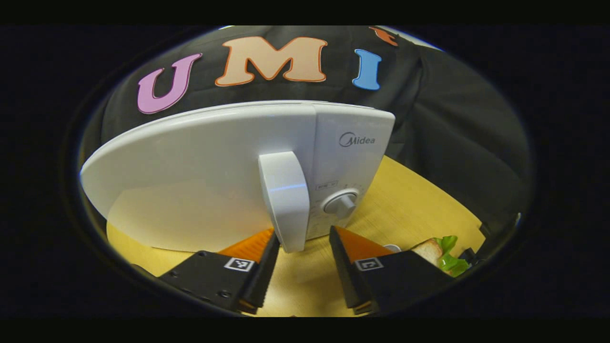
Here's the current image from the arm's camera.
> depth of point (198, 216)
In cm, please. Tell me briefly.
About 11.8 cm from the camera.
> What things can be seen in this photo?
A white microwave on a light wooden table, colorful letters on a dark backdrop, two gripper fingers with orange parts, and part of something with green leafy pieces at the right.
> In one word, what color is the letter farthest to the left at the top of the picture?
Purple
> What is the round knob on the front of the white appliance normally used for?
It is turned to adjust the appliance's settings.
